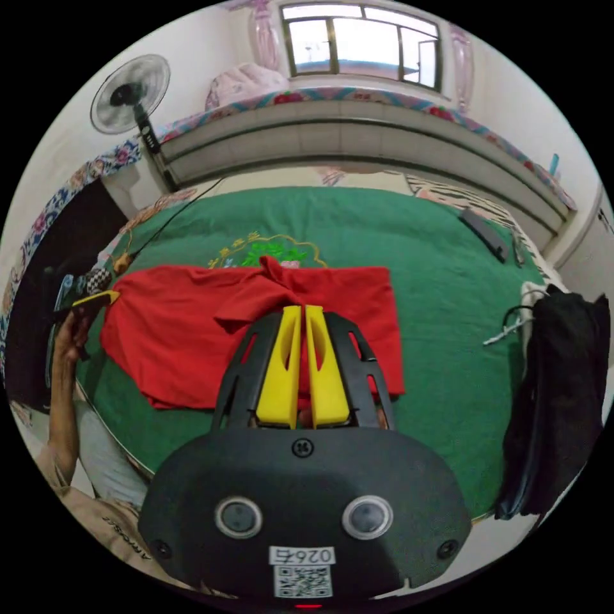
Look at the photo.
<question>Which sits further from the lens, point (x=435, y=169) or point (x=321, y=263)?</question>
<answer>point (x=435, y=169)</answer>
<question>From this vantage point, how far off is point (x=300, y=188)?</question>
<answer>approximately 490 mm</answer>
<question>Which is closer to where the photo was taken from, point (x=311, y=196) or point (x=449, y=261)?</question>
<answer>point (x=449, y=261)</answer>
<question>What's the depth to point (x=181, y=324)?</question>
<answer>approximately 303 mm</answer>
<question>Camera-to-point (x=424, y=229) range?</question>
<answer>approximately 375 mm</answer>
